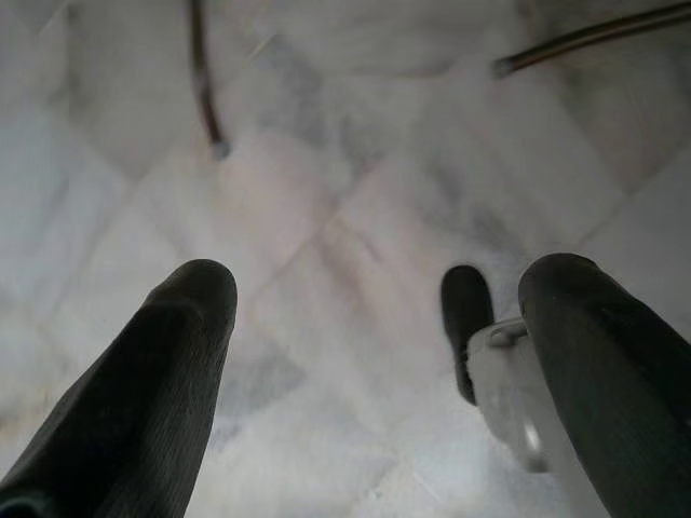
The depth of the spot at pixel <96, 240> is 0.683 meters.
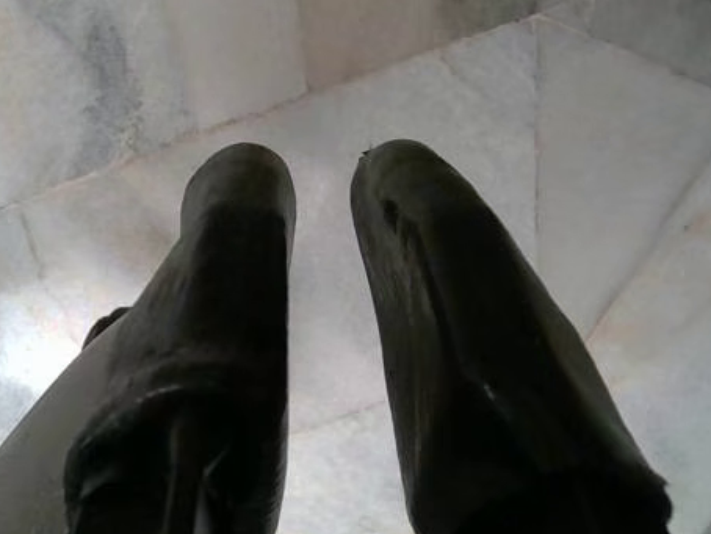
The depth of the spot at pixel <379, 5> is 0.597 meters.
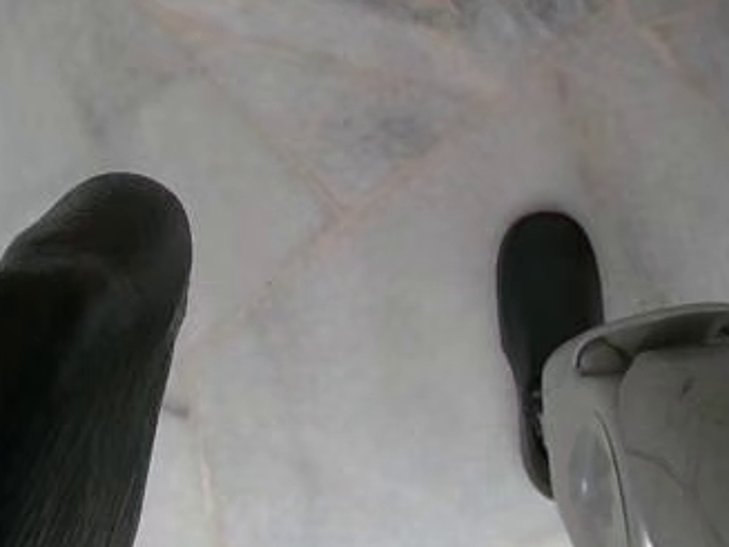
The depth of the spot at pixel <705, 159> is 0.583 meters.
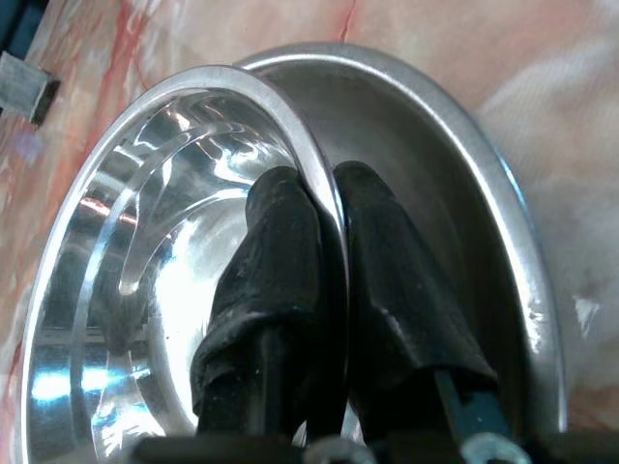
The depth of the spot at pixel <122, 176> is 0.159 meters.
